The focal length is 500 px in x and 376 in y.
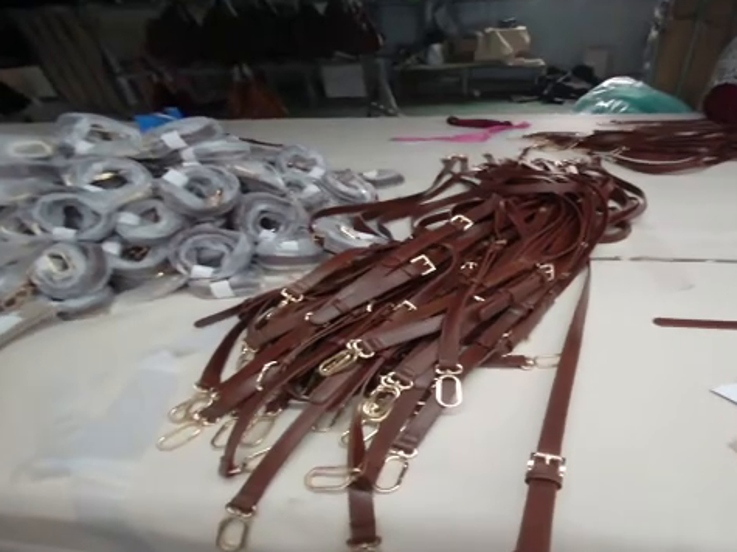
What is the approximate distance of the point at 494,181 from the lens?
1.037m

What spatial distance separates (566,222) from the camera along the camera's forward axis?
73.0cm

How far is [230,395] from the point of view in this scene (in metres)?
0.501

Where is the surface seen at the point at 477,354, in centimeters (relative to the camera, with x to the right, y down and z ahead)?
(11.5, 11.1, 50.5)

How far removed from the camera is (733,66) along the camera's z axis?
1448mm

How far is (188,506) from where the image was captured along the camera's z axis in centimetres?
39.0

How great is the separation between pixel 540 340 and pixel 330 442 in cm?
27.6

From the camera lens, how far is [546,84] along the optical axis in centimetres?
549.7

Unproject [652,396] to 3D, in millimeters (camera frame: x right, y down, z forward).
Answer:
(272, 152, 431)

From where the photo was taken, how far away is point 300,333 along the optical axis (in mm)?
530

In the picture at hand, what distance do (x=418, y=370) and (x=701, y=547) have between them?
0.939 feet

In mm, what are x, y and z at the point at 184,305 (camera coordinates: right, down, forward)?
(-234, 55, 686)

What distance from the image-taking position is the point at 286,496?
386 mm

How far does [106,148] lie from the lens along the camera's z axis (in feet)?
2.537

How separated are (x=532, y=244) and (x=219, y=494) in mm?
526

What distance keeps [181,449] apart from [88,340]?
0.830 ft
